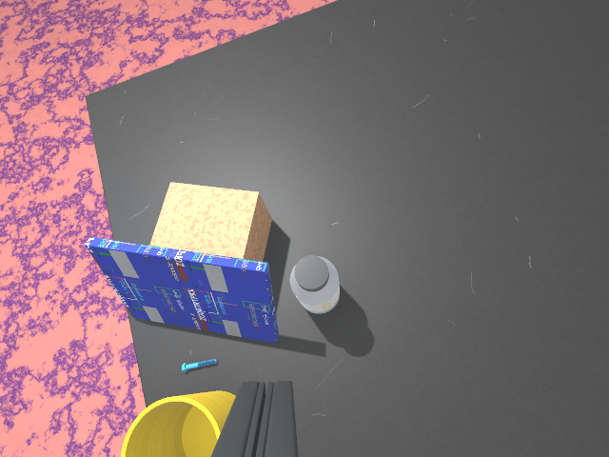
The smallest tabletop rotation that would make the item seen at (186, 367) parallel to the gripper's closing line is 10 degrees.
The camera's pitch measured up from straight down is 21 degrees.
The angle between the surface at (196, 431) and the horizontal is 0 degrees.
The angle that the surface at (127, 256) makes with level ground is 65 degrees.
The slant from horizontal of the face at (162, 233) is 0 degrees.
